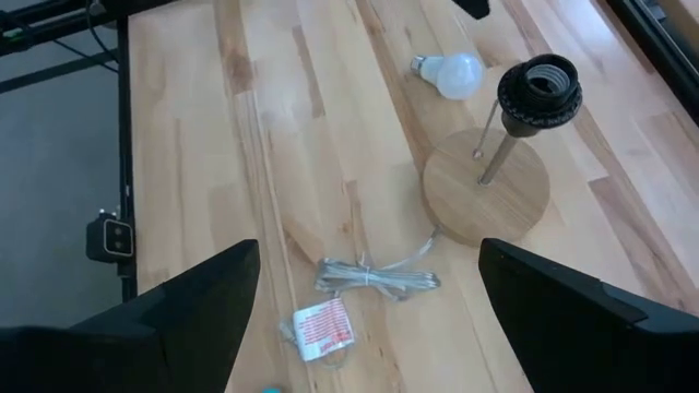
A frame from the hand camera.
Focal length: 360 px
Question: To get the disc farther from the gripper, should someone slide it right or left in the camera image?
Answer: right

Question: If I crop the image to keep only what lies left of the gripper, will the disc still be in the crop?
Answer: no

